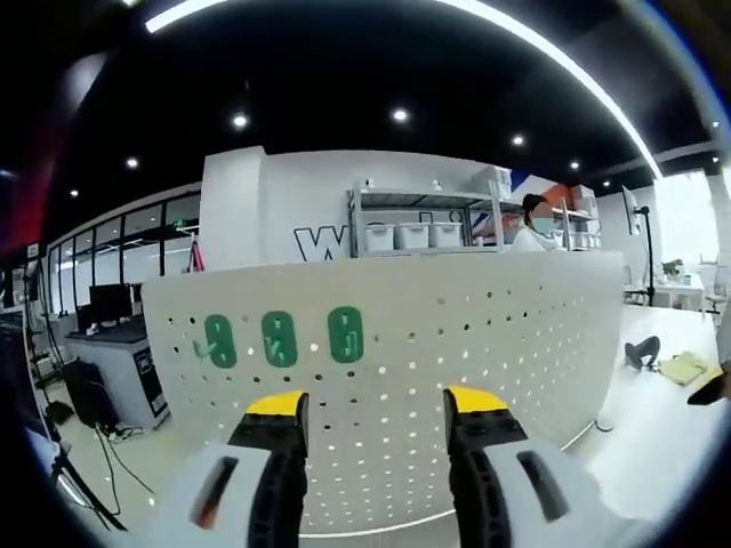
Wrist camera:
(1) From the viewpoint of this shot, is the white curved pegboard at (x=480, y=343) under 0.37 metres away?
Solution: Yes.
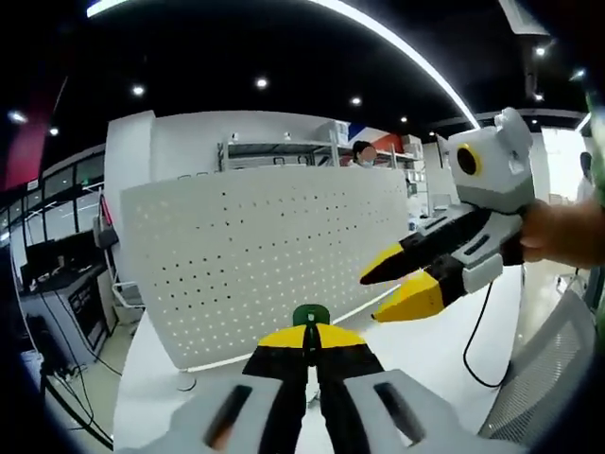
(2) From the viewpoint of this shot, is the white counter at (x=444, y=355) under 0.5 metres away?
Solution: Yes.
